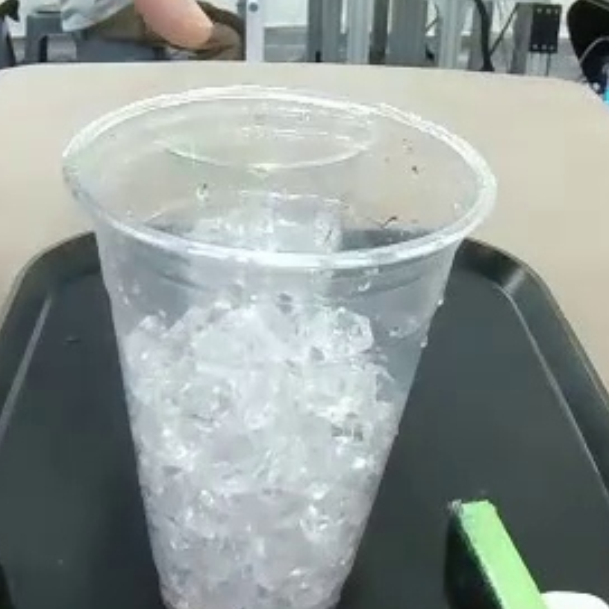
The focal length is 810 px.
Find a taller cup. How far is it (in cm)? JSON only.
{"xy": [267, 451], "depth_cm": 16.9}
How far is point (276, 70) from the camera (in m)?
0.741
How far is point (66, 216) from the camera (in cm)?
49.0
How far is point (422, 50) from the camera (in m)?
2.241
